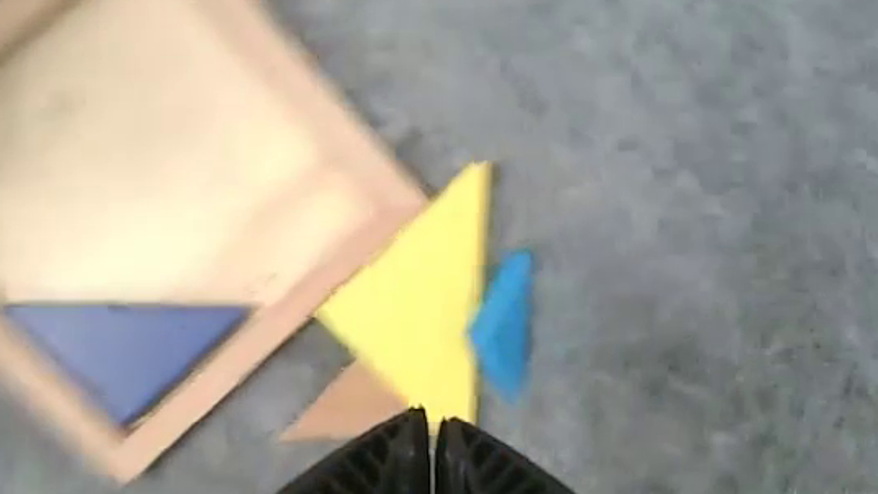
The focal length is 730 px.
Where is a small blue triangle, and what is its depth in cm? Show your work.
Pixel: (507, 326)
Edges: (496, 392), (505, 253)
Size in the image = sqrt((505 - 496)^2 + (392 - 253)^2) = 139 px
Actual size: about 4.5 cm
Depth = focal length * actual size / size in the image = 730 * 4.5 / 139 = 23.6 cm
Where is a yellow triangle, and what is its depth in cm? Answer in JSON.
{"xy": [427, 309], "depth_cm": 22.9}
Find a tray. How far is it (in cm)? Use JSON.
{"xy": [303, 72], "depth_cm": 21.7}
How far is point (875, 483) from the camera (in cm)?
26.8
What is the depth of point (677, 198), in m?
0.250
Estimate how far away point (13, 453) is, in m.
0.216
